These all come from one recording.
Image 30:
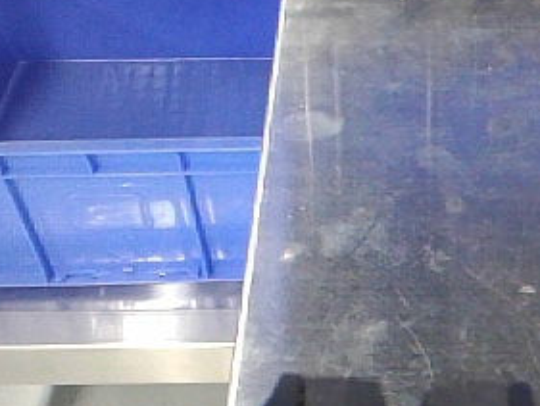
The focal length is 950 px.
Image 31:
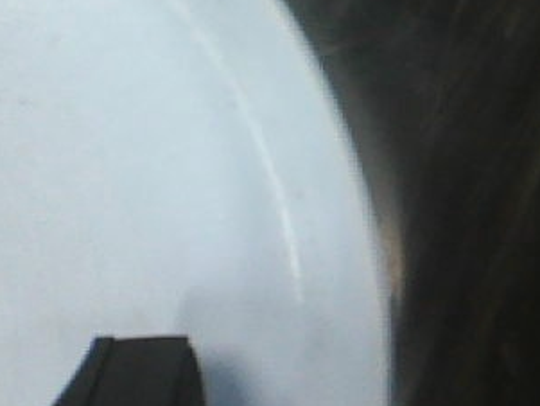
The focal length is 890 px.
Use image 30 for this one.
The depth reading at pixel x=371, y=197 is 350 mm.
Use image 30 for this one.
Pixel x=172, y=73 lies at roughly 1062 mm from the camera.
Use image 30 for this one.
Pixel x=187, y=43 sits 1061 mm from the camera.
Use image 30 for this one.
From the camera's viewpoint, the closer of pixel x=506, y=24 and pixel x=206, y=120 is pixel x=506, y=24.
